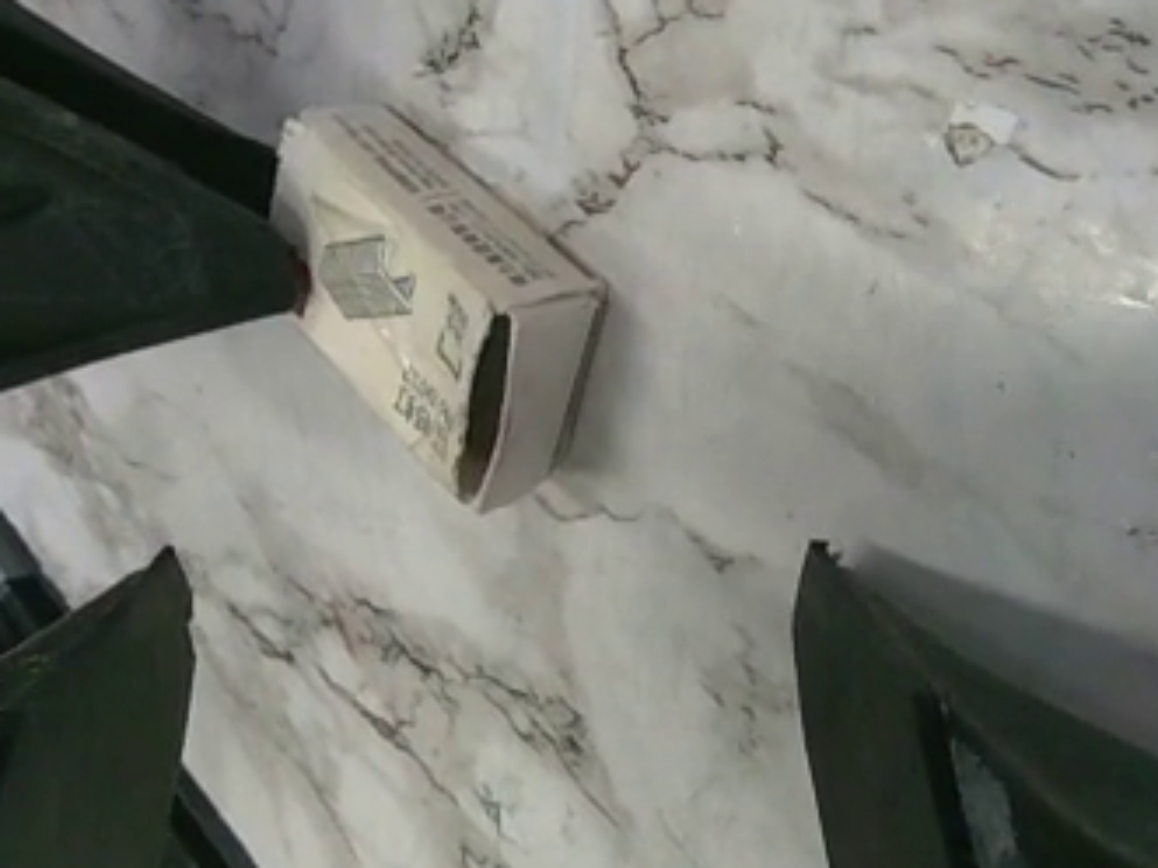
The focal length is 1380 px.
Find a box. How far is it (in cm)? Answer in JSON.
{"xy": [449, 309], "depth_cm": 17.1}
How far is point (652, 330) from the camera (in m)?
0.166
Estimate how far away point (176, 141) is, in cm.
21.2
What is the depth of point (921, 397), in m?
0.136
